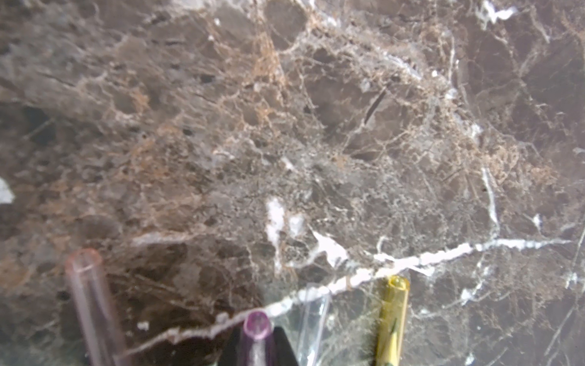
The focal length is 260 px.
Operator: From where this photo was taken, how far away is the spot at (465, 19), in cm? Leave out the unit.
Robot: 14.0
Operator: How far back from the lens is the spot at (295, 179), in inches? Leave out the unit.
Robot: 4.0
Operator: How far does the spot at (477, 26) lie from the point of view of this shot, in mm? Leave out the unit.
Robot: 145
